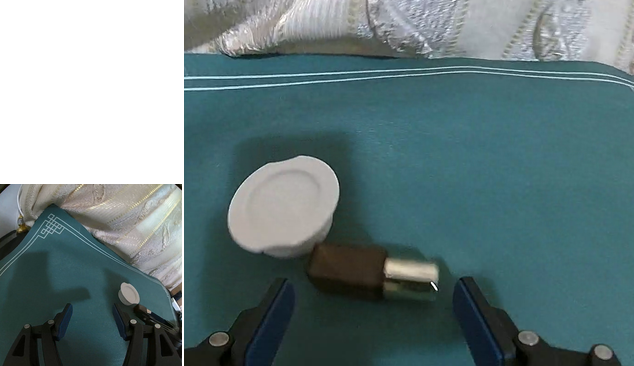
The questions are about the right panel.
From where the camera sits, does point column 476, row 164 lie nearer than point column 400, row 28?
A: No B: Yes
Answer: B
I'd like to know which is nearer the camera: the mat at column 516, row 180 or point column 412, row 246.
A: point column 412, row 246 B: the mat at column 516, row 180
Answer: A
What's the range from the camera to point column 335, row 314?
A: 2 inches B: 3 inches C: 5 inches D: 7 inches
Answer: C
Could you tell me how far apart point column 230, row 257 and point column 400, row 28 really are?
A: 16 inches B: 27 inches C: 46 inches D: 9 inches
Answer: D
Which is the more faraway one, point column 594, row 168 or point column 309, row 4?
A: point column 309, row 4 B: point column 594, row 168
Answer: A
